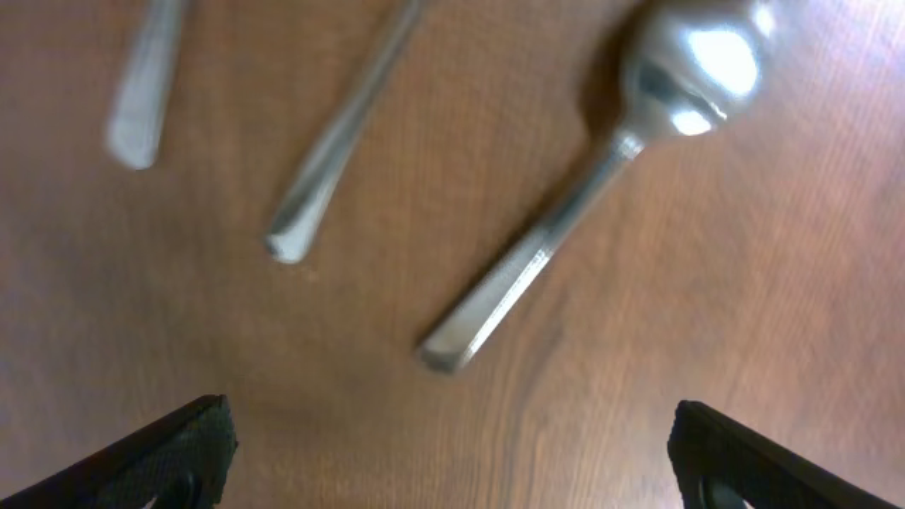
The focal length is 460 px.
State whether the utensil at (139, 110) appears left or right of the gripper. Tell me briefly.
Left, as far as I can tell.
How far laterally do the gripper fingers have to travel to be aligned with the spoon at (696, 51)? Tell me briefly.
Just about 3.1 in to the right.
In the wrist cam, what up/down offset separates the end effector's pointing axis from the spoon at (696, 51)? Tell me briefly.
Just 2.7 in up.
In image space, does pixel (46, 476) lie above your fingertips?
No.
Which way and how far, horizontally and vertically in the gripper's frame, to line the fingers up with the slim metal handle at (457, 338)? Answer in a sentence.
Shift 0.1 in to the right and 1.7 in down.
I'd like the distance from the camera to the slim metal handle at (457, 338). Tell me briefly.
Roughly 7.6 in from the viewpoint.
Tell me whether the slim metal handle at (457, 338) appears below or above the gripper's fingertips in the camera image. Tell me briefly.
In the camera image, the slim metal handle at (457, 338) is above the gripper's fingertips.
